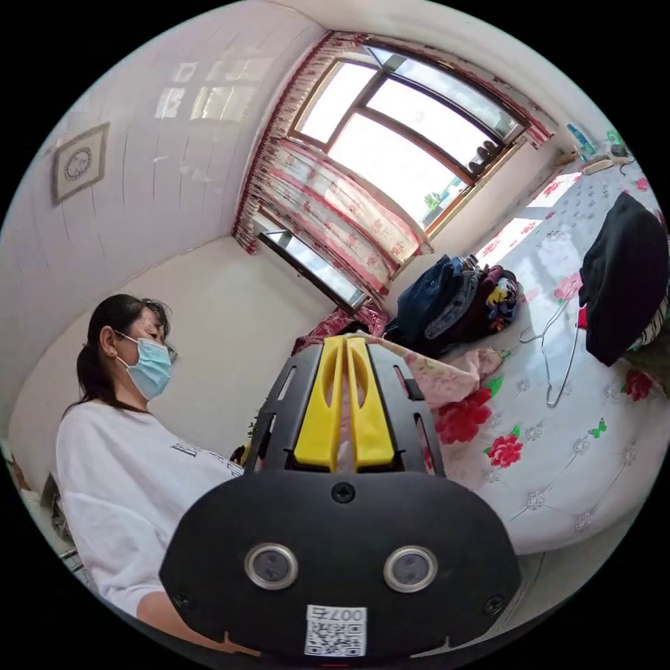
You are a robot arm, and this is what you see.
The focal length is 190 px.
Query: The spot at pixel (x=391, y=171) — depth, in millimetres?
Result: The camera is 1465 mm from the spot at pixel (x=391, y=171).
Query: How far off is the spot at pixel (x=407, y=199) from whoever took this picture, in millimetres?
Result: It's about 1618 mm away.
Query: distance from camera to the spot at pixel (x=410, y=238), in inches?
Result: Close to 67.8 in.
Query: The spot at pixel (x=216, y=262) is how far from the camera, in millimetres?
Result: 2184 mm from the camera.
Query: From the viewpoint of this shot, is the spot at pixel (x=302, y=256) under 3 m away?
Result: yes
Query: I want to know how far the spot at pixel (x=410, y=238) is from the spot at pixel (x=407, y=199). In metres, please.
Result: They're about 0.435 m apart.
